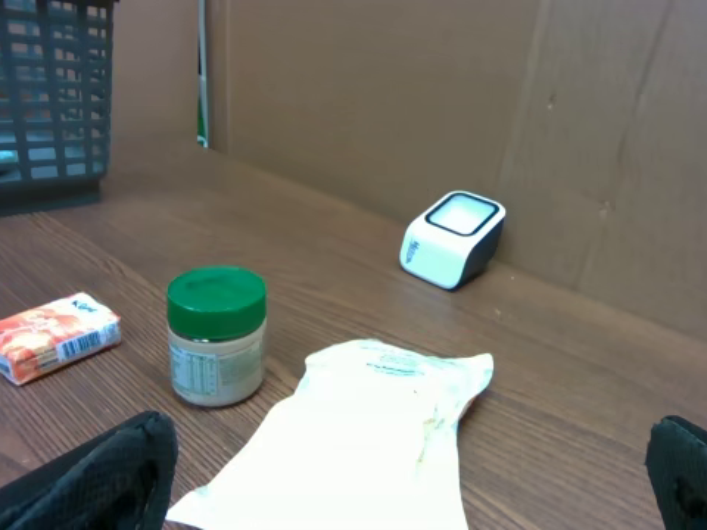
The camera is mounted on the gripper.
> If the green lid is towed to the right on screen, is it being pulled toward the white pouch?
Yes
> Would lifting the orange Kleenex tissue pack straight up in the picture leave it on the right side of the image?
No
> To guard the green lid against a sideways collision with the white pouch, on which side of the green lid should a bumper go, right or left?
Right
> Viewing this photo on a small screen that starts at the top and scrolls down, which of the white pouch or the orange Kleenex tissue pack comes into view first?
The orange Kleenex tissue pack
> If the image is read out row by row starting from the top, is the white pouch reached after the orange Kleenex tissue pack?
Yes
